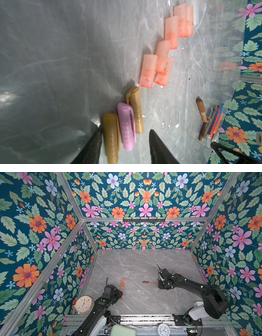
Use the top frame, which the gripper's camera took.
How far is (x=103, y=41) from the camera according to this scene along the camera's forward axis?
0.266 ft

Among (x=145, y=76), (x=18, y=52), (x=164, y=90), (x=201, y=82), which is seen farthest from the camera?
(x=201, y=82)

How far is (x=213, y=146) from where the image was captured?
0.272 metres

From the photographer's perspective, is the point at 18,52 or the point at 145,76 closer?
the point at 18,52

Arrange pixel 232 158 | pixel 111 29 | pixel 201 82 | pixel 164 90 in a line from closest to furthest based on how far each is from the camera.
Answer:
pixel 111 29, pixel 164 90, pixel 201 82, pixel 232 158

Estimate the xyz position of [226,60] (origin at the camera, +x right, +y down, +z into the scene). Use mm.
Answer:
(372, -78, 337)

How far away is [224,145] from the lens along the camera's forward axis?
582 millimetres

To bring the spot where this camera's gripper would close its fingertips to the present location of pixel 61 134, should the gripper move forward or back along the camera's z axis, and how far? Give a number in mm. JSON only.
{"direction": "back", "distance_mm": 17}

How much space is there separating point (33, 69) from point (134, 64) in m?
0.085

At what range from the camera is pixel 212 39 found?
22.3 centimetres

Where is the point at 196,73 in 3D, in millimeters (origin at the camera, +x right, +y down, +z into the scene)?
(161, -21, 208)

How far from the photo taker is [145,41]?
0.352ft

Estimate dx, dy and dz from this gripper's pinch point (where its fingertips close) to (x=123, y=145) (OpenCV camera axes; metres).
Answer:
(-0.003, 0.026, 0.027)

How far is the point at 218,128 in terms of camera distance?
54.0 centimetres

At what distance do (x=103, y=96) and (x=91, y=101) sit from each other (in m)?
0.011

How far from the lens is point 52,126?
7.2cm

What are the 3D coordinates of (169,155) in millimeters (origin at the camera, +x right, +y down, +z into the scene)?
(30, 46, 62)

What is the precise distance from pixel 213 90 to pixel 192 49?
0.239m

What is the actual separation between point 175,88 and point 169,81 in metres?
0.028

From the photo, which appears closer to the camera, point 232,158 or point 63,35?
point 63,35

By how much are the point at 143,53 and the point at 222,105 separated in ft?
1.821

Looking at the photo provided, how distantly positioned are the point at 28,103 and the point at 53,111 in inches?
0.62

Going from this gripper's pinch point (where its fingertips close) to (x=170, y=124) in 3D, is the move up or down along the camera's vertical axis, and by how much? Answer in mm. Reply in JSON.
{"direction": "down", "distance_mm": 27}

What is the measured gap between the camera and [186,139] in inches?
10.13

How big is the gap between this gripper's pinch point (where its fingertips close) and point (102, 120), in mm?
28

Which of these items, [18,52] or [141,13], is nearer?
[18,52]

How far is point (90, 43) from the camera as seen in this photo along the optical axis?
7.6 centimetres
